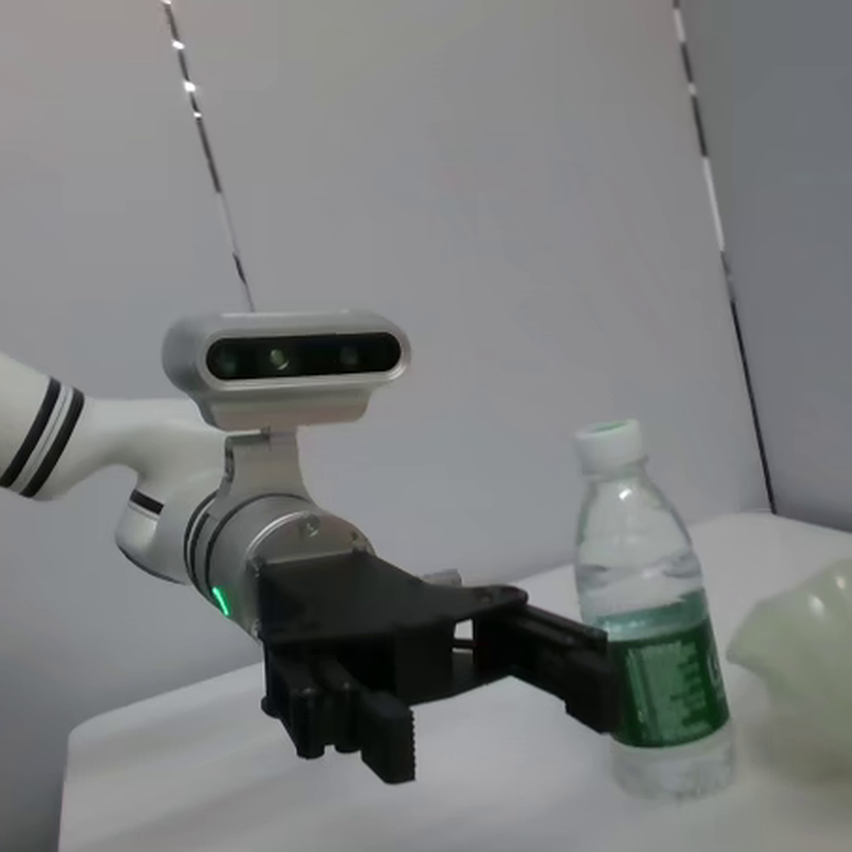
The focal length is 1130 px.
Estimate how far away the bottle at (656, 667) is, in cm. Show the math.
True span ≈ 17.9 cm
Edges: (608, 425), (682, 798)
Span in pixels = √((682 - 608)² + (798 - 425)²) = 380 px
Depth = focal length × true span / span in pixels = 1130 × 17.9 / 380 = 53.2 cm
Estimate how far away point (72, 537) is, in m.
0.865
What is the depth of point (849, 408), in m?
0.860
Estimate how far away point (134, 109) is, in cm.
84.0
